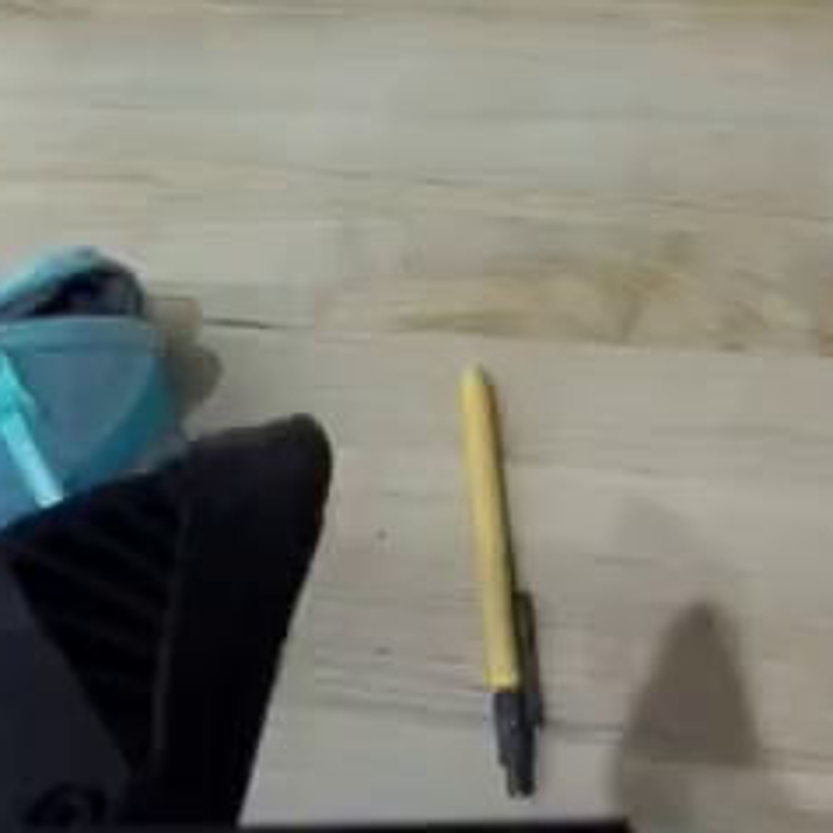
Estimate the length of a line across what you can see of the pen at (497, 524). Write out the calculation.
True span ≈ 14.5 cm
Edges: (482, 368), (524, 796)
Span in pixels = √((524 − 482)² + (796 − 368)²) = 430 px
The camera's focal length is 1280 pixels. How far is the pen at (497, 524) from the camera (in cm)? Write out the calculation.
Depth = focal length × true span / span in pixels = 1280 × 14.5 / 430 = 43.2 cm
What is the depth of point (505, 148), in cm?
49.4
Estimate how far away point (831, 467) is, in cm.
42.9
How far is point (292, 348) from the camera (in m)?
0.48
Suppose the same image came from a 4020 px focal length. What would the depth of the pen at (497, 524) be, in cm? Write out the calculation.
Depth = focal length × true span / span in pixels = 4020 × 14.5 / 430 = 135.6 cm
